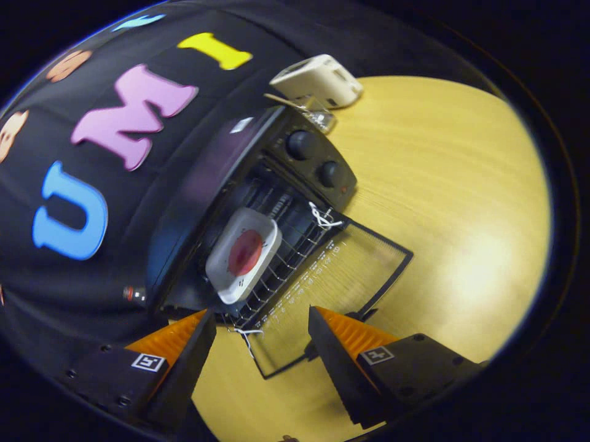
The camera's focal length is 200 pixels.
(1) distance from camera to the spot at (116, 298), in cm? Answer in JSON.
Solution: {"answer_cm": 47.0}
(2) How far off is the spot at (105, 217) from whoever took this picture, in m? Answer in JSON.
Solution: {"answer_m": 0.408}
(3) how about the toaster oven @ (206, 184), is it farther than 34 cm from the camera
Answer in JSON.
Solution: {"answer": false}
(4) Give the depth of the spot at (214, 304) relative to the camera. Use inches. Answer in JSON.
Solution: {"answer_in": 11.1}
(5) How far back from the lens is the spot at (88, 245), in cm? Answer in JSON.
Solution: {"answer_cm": 38.3}
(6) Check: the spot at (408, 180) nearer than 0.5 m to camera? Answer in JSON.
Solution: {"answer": true}
